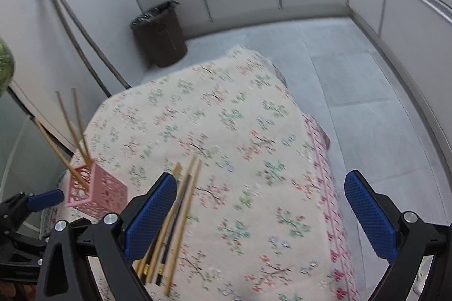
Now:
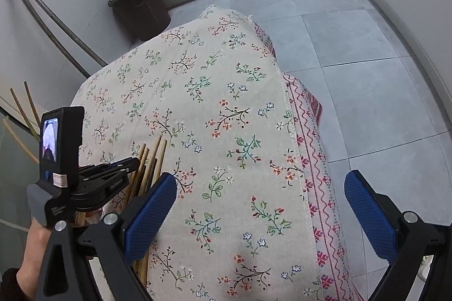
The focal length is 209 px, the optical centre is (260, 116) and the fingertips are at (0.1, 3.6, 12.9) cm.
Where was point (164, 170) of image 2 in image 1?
[198, 185]
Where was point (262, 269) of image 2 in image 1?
[284, 267]
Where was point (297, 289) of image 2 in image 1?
[314, 283]
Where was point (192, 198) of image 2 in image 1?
[225, 209]
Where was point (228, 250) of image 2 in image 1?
[255, 251]
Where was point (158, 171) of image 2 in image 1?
[192, 185]
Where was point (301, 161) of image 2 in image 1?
[317, 181]
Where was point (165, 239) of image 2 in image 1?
[196, 243]
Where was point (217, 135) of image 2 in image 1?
[248, 158]
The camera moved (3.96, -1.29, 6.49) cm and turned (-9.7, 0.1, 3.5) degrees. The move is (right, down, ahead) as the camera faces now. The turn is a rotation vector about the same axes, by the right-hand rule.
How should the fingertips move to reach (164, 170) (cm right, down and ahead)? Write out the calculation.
Match in image 1: (198, 185)
Lens distortion: too large to triangulate
Depth ≈ 26.5 cm
Right of the camera ≈ -13.5 cm
Down from the camera ≈ 7.5 cm
From the fingertips = (right, down, depth) − fingertips = (-13.5, 7.5, 26.5) − (0.1, 3.6, 12.9) = (-13.6, 3.9, 13.6) cm
Between the fingers? no
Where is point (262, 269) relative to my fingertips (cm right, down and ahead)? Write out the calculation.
Match in image 1: (284, 267)
Lens distortion: noticeable, but triangulation still works here
Without the rotation = (284, 267) rotated by (9.7, -0.1, -3.5) degrees = (289, 217)
Parallax in y = 217 − 269 = -52 px
Pixels from centre = 217 − 116 = 101 px
Depth = (focal length × move down − pixels from centre × move ahead) / parallax = (209 × (-1.29) − 101 × 6.49) / (-52) = (-269.61 − 655.49) / (-52) = -925.1 / (-52) = 17.8 cm
Right of the camera ≈ 0.2 cm
Down from the camera ≈ 16.3 cm
From the fingertips = (right, down, depth) − fingertips = (0.2, 16.3, 17.8) − (0.1, 3.6, 12.9) = (0.1, 12.7, 4.9) cm
Between the fingers? no
